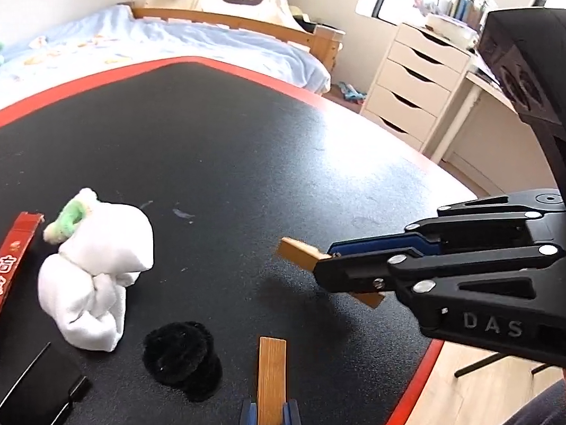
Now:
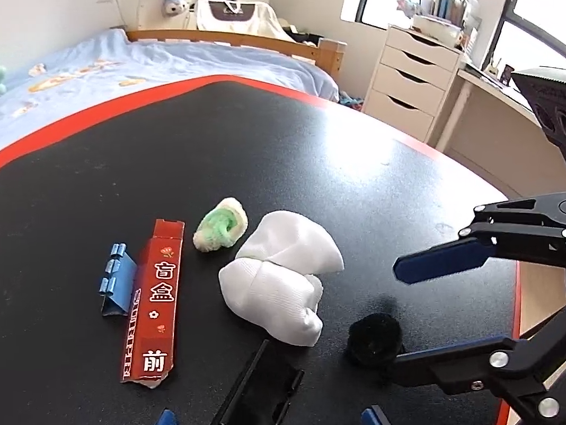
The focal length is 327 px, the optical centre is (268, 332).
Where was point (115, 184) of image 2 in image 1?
[22, 172]
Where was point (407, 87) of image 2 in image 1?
[412, 85]
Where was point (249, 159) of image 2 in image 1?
[155, 143]
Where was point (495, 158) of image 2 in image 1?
[499, 168]
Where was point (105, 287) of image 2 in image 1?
out of view
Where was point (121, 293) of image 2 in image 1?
out of view
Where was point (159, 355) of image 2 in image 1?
out of view
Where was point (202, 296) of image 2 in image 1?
hidden
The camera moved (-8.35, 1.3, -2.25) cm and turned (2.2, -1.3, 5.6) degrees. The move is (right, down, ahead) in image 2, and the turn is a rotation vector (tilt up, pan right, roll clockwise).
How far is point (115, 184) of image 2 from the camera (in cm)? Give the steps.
In image 1: (22, 172)
Lens distortion: too large to triangulate
Depth by eye ≈ 20.9 cm
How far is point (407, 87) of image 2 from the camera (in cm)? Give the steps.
In image 1: (412, 85)
Lens distortion: too large to triangulate
Depth by eye ≈ 104.2 cm
